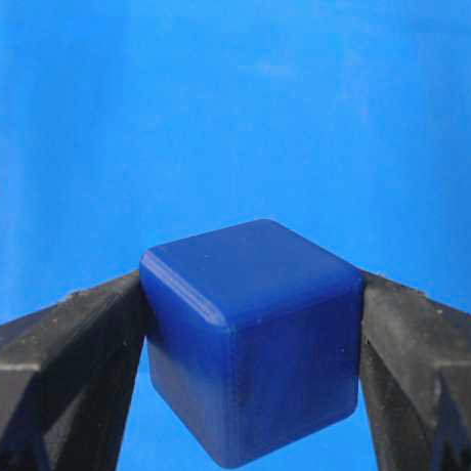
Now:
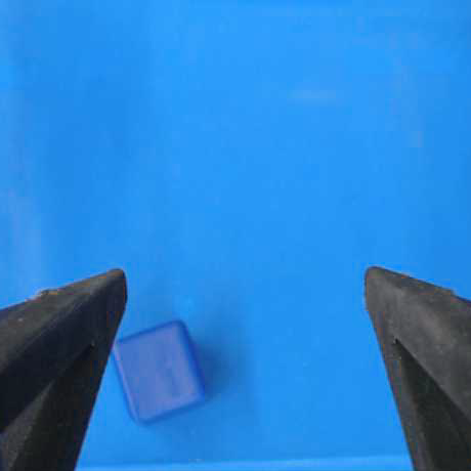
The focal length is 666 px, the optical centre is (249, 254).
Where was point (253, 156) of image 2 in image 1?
[211, 100]
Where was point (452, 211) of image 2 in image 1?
[387, 160]
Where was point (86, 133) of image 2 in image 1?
[58, 70]
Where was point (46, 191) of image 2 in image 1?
[19, 119]
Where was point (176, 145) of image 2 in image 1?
[141, 87]
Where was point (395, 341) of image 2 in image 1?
on the gripper
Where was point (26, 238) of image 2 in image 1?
out of view
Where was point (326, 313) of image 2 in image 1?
hidden
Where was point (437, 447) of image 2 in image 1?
on the gripper
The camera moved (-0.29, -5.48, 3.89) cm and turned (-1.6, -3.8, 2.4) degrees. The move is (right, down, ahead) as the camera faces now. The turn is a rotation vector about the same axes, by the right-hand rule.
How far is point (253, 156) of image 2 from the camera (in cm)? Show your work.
In image 1: (211, 100)
Lens distortion: small
With the camera's turn undone = (211, 100) rotated by (1.6, 3.8, -2.4) degrees = (248, 81)
Shift in y = 81 − 156 = -75 px
Pixels from centre = 81 − 254 = -173 px
Depth = (focal length × move down − pixels from centre × move ahead) / shift = (666 × (-5.48) − (-173) × 3.89) / (-75) = (-3649.68 − (-672.97)) / (-75) = -2976.71 / (-75) = 39.7 cm
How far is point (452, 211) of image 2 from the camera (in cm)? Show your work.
In image 1: (387, 160)
Lens distortion: small
With the camera's turn undone = (387, 160) rotated by (1.6, 3.8, -2.4) degrees = (430, 133)
Shift in y = 133 − 211 = -78 px
Pixels from centre = 133 − 254 = -121 px
Depth = (focal length × move down − pixels from centre × move ahead) / shift = (666 × (-5.48) − (-121) × 3.89) / (-78) = (-3649.68 − (-470.69)) / (-78) = -3178.99 / (-78) = 40.8 cm
